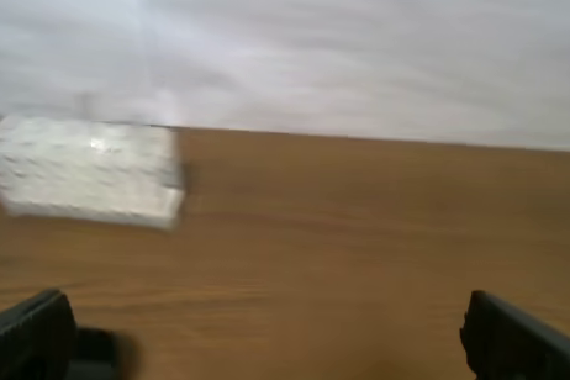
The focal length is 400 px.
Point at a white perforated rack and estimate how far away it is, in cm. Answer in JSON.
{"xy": [69, 168], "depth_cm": 38.3}
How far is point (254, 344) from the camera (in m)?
0.335
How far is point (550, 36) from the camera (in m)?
0.451
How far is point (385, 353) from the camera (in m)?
0.333
